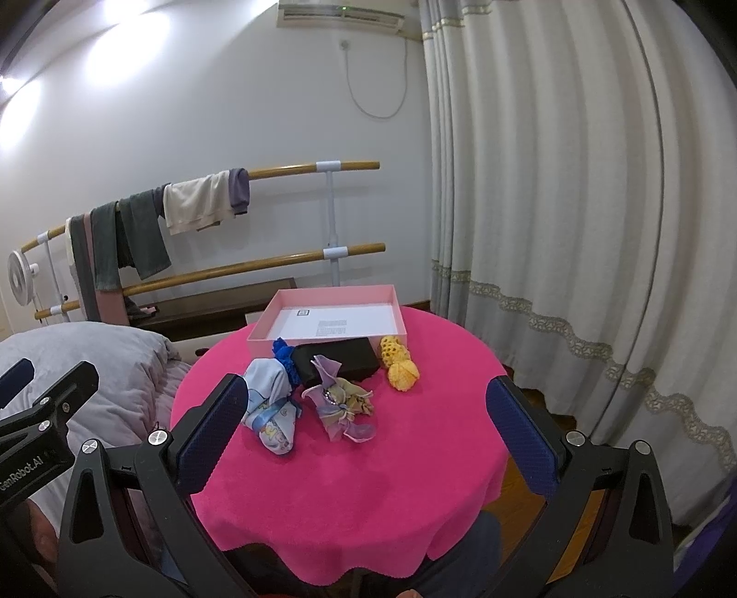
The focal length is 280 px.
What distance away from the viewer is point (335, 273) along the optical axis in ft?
5.348

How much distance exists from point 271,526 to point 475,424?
11.44 inches

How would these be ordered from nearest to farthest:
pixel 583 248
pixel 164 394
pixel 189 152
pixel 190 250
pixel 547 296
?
pixel 164 394
pixel 583 248
pixel 547 296
pixel 189 152
pixel 190 250

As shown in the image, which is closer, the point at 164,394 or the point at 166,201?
the point at 164,394

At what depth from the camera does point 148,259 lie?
45.55 inches

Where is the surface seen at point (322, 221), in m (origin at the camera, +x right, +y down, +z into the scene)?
(-0.278, -0.486, 1.775)

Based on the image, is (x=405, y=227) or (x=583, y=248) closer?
(x=583, y=248)

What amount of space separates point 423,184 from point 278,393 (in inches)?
74.29

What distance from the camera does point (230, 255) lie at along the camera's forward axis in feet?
5.375

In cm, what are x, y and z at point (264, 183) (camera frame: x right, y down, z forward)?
(-60.9, -68.4, 154.1)

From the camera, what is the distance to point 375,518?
0.756 feet

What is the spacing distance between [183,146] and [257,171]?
574 mm

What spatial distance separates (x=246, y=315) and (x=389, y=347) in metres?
1.223

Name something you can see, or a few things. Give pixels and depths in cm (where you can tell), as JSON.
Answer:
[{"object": "light blue printed cloth", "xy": [270, 405], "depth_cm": 33.9}, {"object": "pink cloth", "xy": [369, 469], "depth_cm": 29.2}, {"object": "pink tray", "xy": [396, 319]}, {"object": "black pouch", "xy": [344, 359]}]

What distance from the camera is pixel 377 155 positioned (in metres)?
1.704

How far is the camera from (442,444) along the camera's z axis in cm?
32.1

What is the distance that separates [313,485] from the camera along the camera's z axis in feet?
0.882

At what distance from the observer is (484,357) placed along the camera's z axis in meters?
0.490
